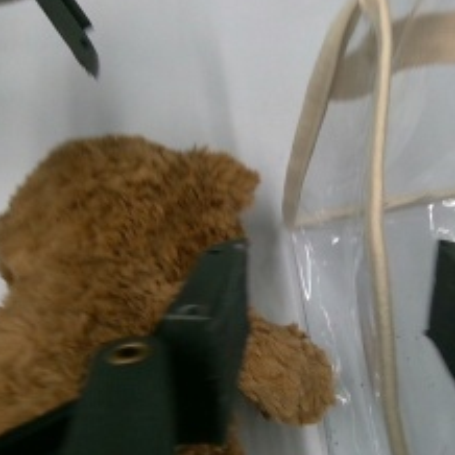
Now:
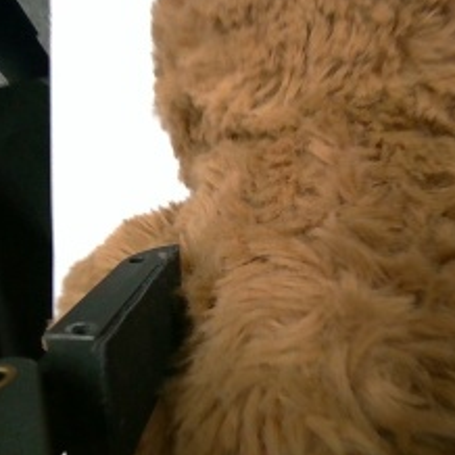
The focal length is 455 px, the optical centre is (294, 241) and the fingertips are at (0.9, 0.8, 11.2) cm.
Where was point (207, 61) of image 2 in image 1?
[10, 246]
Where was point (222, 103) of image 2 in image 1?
[17, 265]
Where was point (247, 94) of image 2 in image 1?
[26, 259]
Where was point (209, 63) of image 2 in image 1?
[11, 247]
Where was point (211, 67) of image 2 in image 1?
[12, 249]
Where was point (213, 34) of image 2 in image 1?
[13, 233]
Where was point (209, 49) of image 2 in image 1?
[11, 240]
